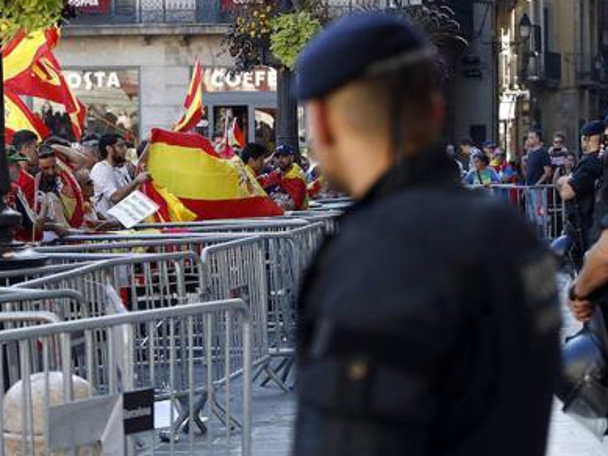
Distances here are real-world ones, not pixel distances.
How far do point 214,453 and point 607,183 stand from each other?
177cm

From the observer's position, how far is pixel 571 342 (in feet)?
24.2

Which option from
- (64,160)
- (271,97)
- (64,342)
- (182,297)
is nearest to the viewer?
(64,342)

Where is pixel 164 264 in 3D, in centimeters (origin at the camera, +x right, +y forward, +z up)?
(-74, 1101, -19)

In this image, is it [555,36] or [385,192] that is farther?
[555,36]

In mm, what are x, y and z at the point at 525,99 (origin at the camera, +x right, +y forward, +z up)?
(5967, 56121, 3469)

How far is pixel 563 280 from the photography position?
21812 mm

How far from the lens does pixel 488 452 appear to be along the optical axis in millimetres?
2958

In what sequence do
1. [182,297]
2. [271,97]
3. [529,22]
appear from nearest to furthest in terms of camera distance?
1. [182,297]
2. [271,97]
3. [529,22]

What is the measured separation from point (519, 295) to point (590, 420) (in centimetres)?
426

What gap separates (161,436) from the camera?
7.51 meters

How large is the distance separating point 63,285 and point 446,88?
33.5 m

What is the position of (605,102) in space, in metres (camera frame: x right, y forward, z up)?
(9.94, 68.87, 4.15)

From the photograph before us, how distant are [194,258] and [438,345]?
8598 millimetres

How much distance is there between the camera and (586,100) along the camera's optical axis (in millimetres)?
64454

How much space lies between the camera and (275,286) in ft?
40.9

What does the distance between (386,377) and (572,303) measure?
4637 mm

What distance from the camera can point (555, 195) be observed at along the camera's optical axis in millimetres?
28550

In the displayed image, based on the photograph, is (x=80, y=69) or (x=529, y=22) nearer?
(x=80, y=69)

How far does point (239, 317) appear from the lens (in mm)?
7752

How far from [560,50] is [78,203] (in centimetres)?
4914

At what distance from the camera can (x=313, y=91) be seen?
3.07 meters

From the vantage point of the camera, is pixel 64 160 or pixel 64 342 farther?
pixel 64 160
